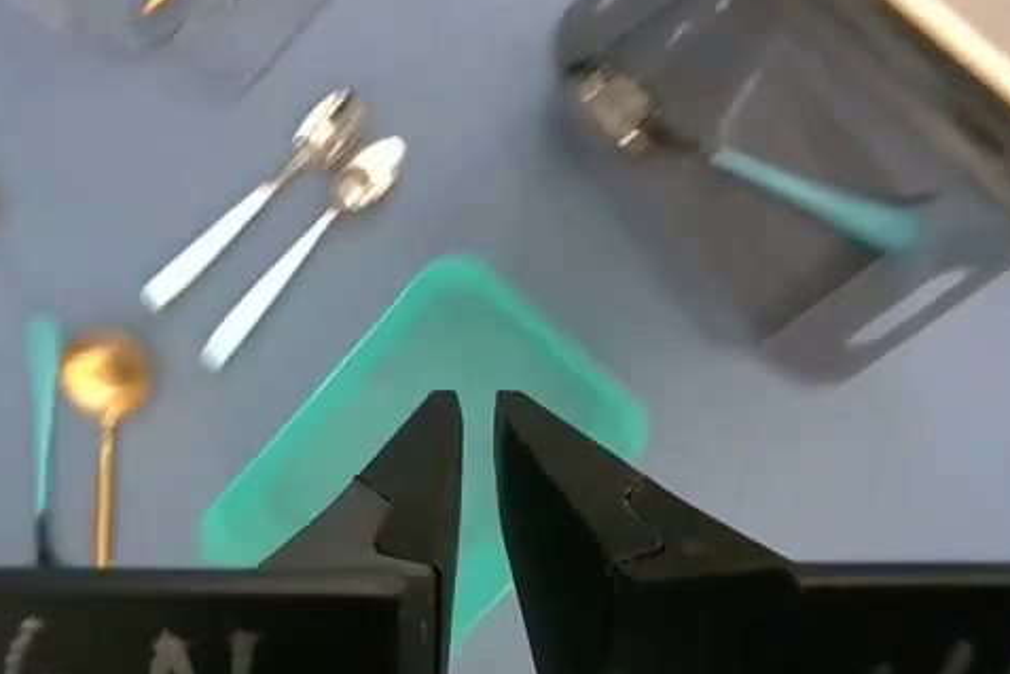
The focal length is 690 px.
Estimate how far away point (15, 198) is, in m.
0.390
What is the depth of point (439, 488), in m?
0.073
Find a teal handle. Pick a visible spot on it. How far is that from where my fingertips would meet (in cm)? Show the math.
Where the fingertips would meet: pixel (490, 426), depth ≈ 10.9 cm
Teal handle: pixel (881, 225), depth ≈ 35.2 cm
Ahead = object depth - fingertip depth = 35.2 - 10.9 = 24.3 cm
Right of the fingertips ≈ 22.6 cm
Down from the fingertips ≈ -6.1 cm
Straight-line distance = sqrt(ahead^2 + right^2 + down^2) = sqrt(24.3^2 + 22.6^2 + (-6.1)^2) = 33.7 cm
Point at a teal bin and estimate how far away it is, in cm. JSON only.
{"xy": [462, 338], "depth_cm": 37.6}
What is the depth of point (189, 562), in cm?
38.7
